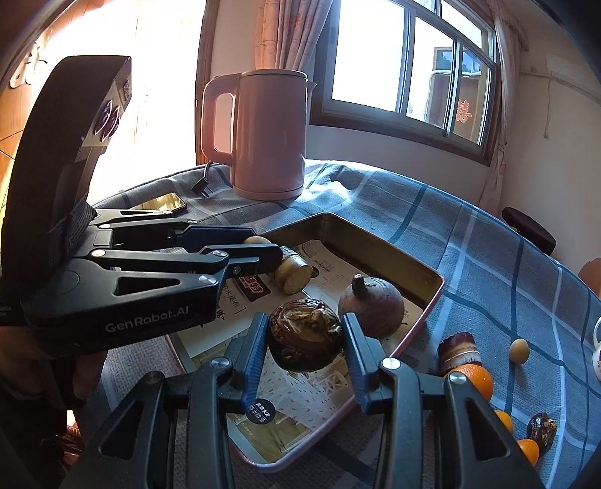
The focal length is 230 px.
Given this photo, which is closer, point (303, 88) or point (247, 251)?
point (247, 251)

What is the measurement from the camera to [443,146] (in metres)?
1.313

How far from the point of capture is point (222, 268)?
10.3cm

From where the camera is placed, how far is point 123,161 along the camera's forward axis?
2.824 feet

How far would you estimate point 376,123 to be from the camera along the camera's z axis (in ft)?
3.574

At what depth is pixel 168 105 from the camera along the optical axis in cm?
76.1

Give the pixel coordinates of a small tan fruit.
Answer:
[519, 351]

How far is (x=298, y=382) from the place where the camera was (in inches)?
5.62

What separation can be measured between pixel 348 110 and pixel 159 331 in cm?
132.4

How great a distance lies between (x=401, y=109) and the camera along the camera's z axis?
1124 millimetres

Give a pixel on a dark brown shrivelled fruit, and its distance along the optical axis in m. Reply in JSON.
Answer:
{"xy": [305, 340], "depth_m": 0.101}

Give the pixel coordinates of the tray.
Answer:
(431, 301)

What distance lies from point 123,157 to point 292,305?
1.323 meters

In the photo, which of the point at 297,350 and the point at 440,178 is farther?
the point at 440,178

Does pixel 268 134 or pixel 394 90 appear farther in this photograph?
pixel 394 90

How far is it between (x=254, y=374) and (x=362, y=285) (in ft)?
0.315

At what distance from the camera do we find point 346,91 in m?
1.015

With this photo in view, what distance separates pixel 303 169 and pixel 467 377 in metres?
0.408

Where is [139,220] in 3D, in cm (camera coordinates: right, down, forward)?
(-11.1, -2.7, 12.7)

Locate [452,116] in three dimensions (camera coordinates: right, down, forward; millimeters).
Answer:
(1131, -1081, 1218)
